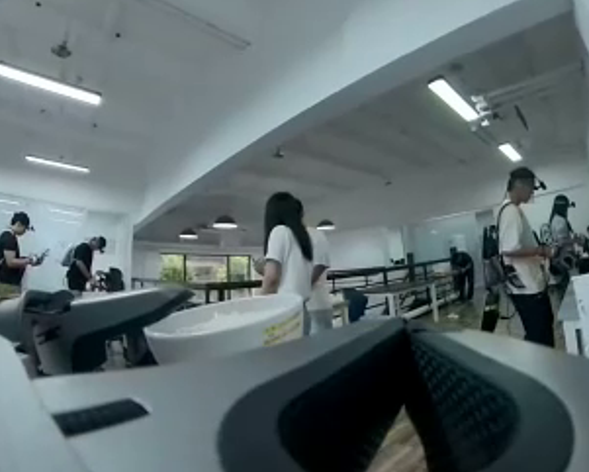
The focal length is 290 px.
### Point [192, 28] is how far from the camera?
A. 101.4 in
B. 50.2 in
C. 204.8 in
A

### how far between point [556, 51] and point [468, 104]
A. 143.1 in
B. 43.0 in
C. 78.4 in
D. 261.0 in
B

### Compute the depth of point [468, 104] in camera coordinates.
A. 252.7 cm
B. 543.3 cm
A

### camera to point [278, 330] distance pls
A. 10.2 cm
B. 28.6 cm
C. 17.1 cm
C

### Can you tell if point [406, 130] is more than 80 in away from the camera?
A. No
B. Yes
B

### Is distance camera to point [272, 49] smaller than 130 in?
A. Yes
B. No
A

